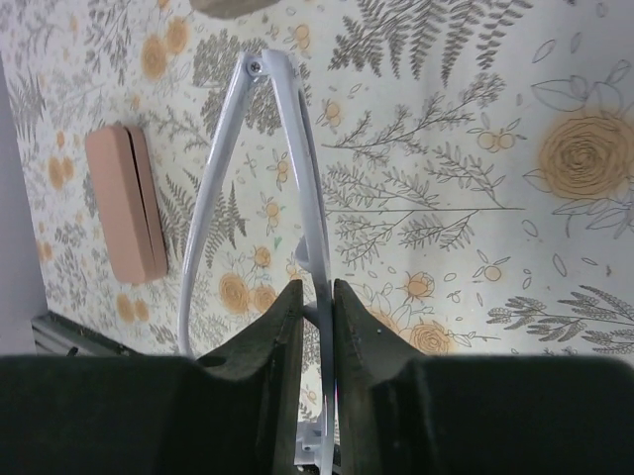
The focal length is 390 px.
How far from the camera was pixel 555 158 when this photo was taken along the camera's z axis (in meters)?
0.200

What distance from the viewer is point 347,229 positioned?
0.281 meters

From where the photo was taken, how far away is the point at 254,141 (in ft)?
1.034

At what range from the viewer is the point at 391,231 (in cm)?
26.1

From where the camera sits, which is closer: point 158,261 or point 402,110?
point 402,110

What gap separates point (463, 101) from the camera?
0.220m

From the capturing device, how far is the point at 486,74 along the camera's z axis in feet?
0.691

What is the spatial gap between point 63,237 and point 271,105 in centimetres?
43.8

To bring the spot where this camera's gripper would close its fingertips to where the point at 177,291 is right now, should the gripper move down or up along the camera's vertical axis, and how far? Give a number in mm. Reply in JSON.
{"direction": "down", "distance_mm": 34}

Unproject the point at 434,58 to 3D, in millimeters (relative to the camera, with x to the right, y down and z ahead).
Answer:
(66, -107, 224)

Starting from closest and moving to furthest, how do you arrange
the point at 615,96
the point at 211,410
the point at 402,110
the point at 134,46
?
the point at 211,410, the point at 615,96, the point at 402,110, the point at 134,46

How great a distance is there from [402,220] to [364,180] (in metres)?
0.038

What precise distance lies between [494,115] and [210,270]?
0.281 metres

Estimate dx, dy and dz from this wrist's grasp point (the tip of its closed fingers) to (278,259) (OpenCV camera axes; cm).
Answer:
(-3.3, -0.4, 17.5)

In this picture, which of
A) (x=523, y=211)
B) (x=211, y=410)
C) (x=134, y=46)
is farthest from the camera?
(x=134, y=46)

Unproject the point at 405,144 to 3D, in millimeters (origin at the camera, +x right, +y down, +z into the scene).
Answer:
(53, -61, 244)

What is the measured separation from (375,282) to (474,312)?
68 mm

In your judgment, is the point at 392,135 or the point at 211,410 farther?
the point at 392,135

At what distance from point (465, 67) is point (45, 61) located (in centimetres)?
53.3

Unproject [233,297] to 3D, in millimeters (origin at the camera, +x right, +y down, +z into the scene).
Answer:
(-83, 53, 367)

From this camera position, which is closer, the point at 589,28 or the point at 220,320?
the point at 589,28

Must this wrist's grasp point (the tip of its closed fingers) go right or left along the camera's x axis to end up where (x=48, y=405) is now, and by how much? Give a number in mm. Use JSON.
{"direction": "left", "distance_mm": 20}

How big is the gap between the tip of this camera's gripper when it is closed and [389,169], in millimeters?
132

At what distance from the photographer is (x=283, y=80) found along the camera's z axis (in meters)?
0.091

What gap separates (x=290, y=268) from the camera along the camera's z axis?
31.8 cm

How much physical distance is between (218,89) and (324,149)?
0.392 ft

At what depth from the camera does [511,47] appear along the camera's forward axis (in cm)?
20.1
